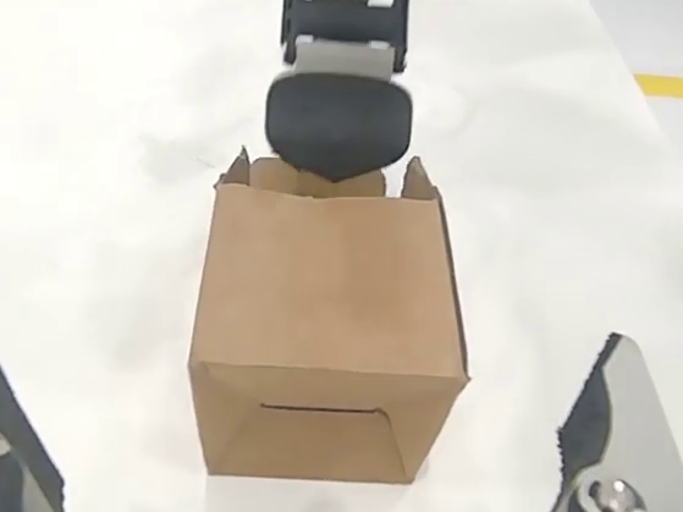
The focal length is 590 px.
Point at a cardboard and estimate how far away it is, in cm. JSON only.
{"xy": [329, 352], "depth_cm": 16.8}
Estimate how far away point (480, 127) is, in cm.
38.2
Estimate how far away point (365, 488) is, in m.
0.228
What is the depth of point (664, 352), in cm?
27.6
